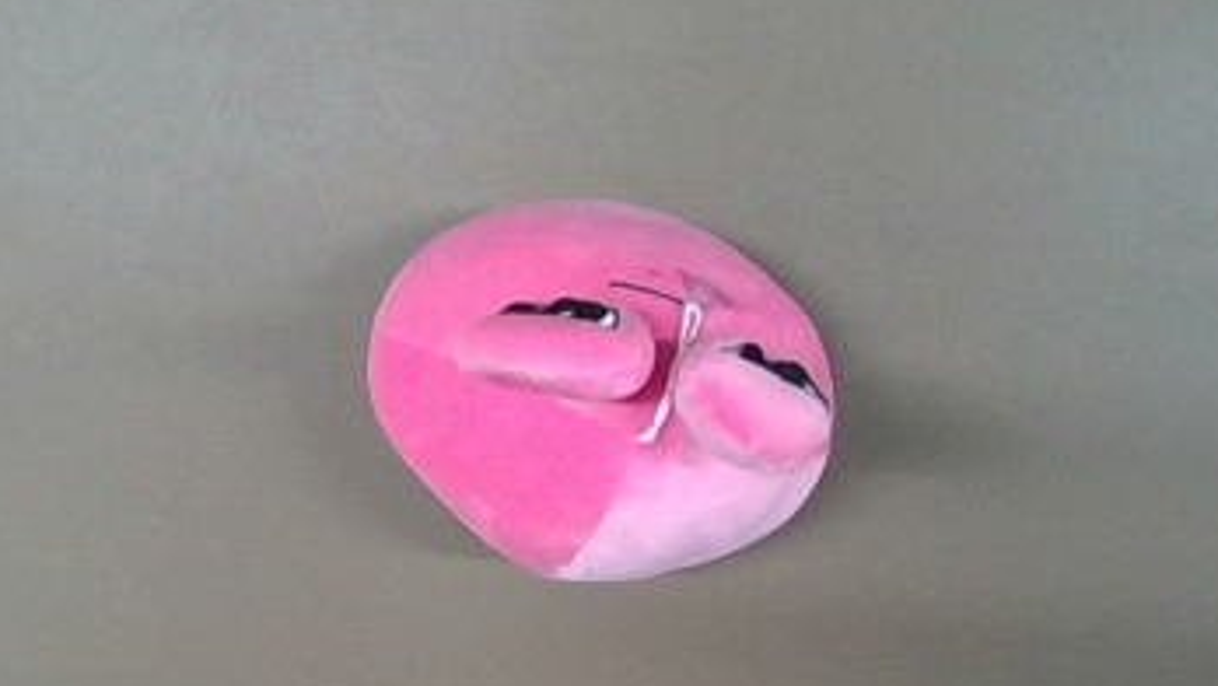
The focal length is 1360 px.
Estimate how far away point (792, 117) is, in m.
0.58
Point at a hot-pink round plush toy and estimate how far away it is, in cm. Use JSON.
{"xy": [596, 379], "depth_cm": 43.3}
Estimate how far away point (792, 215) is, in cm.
58.7
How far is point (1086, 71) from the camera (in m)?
0.56
